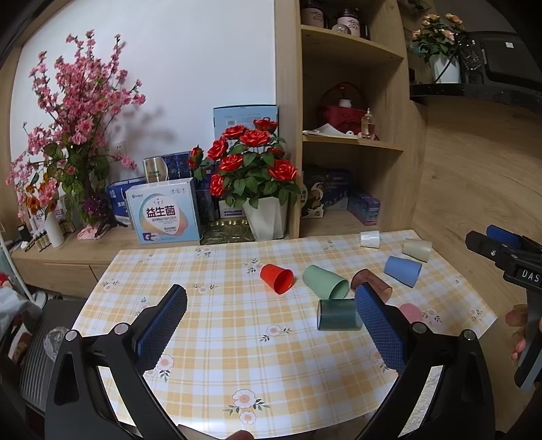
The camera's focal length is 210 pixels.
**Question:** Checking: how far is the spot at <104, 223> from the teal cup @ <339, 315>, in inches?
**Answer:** about 44.4 inches

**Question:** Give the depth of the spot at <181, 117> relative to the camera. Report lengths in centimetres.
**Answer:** about 82.6 centimetres

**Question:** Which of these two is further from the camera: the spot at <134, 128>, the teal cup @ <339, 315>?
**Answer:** the spot at <134, 128>

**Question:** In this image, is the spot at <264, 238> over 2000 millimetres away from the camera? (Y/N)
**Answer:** N

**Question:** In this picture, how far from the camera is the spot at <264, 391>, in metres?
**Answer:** about 0.279 metres

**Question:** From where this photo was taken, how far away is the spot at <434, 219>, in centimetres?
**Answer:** about 64.1 centimetres

